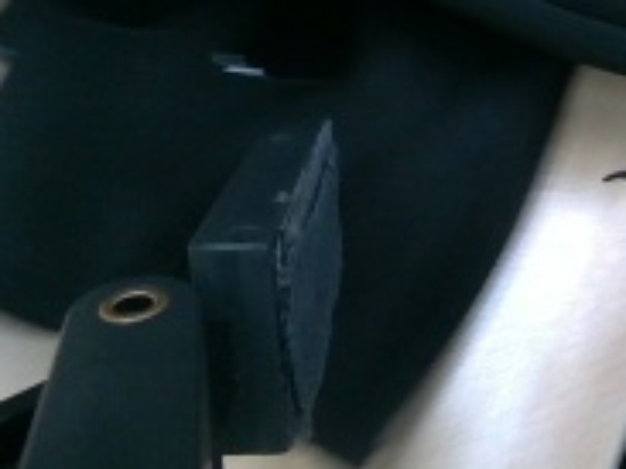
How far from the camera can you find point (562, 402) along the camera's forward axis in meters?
0.141

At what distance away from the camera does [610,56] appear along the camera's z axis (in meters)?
0.132

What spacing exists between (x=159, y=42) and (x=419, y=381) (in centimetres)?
7.6

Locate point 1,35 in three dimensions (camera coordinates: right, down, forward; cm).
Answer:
(-5.3, -3.5, 13.8)

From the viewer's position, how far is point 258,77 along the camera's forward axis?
13.7 centimetres

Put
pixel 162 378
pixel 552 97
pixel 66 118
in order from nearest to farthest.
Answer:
pixel 162 378 < pixel 66 118 < pixel 552 97

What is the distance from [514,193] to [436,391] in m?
0.042

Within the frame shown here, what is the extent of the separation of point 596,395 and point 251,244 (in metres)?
0.093

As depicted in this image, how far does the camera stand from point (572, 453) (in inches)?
5.47

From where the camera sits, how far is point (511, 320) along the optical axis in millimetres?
142

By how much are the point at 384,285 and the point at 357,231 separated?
12mm

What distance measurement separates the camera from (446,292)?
140 mm

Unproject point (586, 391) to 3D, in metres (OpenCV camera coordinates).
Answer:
(0.054, 0.031, 0.141)

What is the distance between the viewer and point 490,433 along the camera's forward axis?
138mm

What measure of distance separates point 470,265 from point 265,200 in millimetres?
66

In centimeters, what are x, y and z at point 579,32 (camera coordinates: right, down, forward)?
(5.0, -3.8, 13.1)

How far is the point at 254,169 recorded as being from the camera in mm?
97

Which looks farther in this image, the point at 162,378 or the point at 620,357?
the point at 620,357

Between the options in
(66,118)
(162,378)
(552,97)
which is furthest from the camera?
(552,97)

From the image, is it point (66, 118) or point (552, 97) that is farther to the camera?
point (552, 97)

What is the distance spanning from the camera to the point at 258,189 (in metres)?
0.091

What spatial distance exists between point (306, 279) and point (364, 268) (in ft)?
0.156
